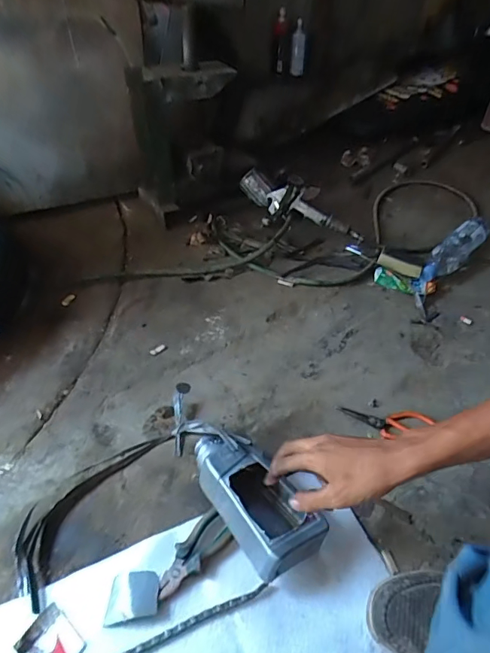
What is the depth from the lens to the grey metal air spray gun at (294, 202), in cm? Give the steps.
Edges: (244, 194), (362, 236)
Physical span parallel to the image plane ≈ 32.1 cm
Apparent span = √((362 - 244)² + (236 - 194)²) = 125 px
Focal length ≈ 440 px
Depth = focal length × physical span / apparent span = 440 × 32.1 / 125 = 113.0 cm
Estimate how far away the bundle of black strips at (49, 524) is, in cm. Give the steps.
Edges: (167, 436), (32, 612)
Physical span parallel to the image plane ≈ 32.5 cm
Apparent span = √((167 - 32)² + (612 - 436)²) = 222 px
Depth = focal length × physical span / apparent span = 440 × 32.5 / 222 = 64.4 cm
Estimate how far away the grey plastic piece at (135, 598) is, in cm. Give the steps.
Edges: (130, 571), (130, 621)
Physical span parallel to the image plane ≈ 6.3 cm
Apparent span = 621 - 571 = 50 px
Depth = focal length × physical span / apparent span = 440 × 6.3 / 50 = 55.4 cm
